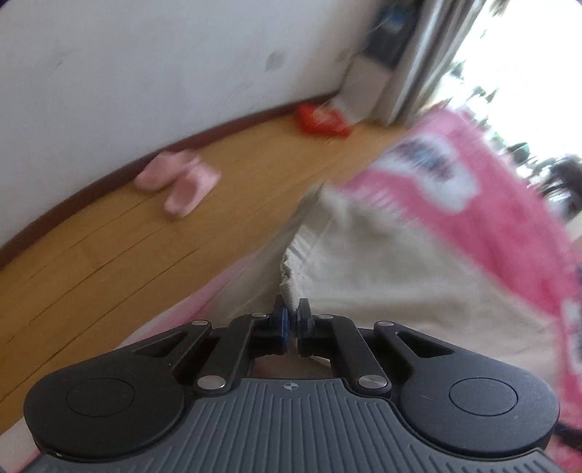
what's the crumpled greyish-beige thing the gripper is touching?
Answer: It's a piece of soft fabric, maybe a garment or towel.
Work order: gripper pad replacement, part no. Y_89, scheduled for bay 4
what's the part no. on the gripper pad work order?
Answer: Y_89
what depth is the wooden floor @ [109, 237] at
Answer: About 69.8 centimetres
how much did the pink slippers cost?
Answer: can't tell from the photo
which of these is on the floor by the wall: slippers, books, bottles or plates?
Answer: slippers
Checking: how far is the spot @ [322, 118] from my camera right now?
Answer: About 124.4 centimetres
